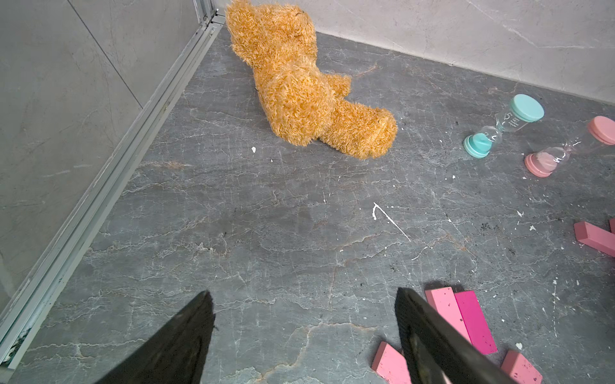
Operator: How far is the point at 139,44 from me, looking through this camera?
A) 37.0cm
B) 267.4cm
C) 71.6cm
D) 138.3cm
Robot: A
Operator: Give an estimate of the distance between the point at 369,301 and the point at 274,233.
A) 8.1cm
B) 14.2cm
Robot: B
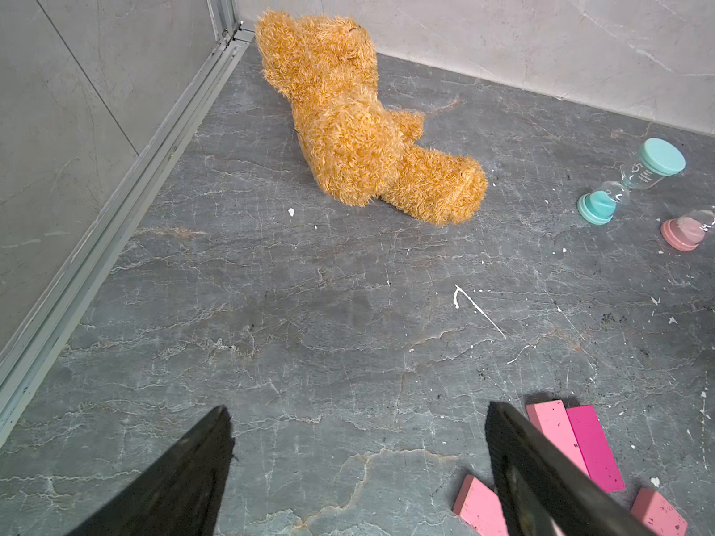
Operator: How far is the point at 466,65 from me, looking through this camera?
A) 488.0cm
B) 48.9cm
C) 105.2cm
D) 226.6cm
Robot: B
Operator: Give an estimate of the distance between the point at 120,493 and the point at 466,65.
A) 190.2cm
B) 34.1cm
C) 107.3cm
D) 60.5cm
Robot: D
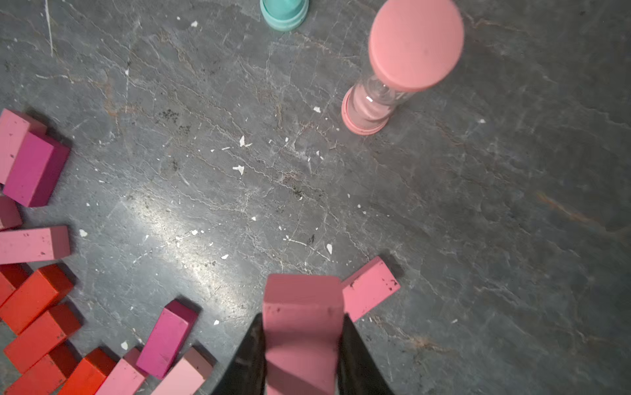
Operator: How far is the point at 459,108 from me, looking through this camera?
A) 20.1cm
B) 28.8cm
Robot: A
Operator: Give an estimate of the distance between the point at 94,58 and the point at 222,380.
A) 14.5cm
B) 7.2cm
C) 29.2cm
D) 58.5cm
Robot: C
